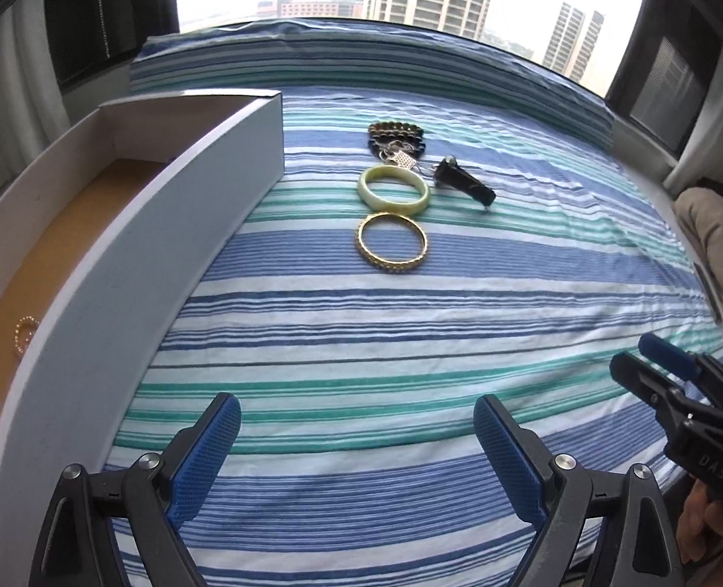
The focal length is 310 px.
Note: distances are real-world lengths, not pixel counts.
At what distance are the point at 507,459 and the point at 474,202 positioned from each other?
296mm

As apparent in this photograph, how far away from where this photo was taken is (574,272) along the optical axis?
28.1 centimetres

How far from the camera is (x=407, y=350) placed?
212mm

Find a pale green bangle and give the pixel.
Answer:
(393, 190)

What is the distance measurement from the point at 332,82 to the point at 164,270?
1.654 feet

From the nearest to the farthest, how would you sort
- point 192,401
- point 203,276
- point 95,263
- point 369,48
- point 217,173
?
point 95,263, point 192,401, point 217,173, point 203,276, point 369,48

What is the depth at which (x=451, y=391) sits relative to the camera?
0.646 ft

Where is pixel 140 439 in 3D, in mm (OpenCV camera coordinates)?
(-148, 95, 149)

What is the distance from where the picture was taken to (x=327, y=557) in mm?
129

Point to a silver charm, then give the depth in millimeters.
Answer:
(401, 158), 328 millimeters

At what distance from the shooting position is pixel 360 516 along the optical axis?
0.479 feet

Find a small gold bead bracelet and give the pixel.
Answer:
[24, 334]

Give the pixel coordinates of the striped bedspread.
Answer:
(407, 320)

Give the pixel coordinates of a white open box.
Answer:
(122, 260)

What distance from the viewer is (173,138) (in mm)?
277

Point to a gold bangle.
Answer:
[391,241]

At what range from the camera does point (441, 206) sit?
30.5 cm

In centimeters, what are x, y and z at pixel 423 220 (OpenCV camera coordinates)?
(6.0, -7.1, 28.9)

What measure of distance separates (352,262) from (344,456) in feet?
0.488

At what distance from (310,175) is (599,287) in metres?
0.346

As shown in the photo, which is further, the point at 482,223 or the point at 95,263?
the point at 482,223

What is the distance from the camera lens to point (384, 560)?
130 millimetres
